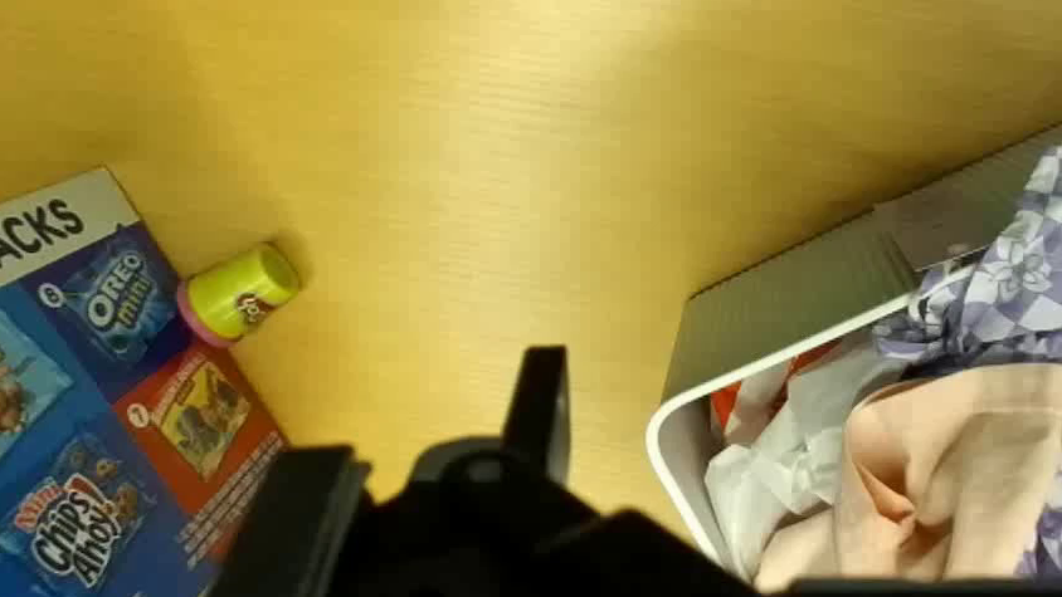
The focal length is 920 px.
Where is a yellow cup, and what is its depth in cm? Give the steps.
Location: (240, 293)
Endpoints: (185, 322), (295, 270)
Apparent span = sqrt((295 - 185)**2 + (322 - 270)**2) = 122 px
Actual span ~ 7.3 cm
Distance from the camera = focal length * actual span / apparent span = 920 * 7.3 / 122 = 55.0 cm
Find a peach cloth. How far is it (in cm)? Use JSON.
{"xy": [975, 458], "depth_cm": 37.1}
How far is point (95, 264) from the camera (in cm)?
54.8
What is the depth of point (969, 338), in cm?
40.0
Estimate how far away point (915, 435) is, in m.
0.39
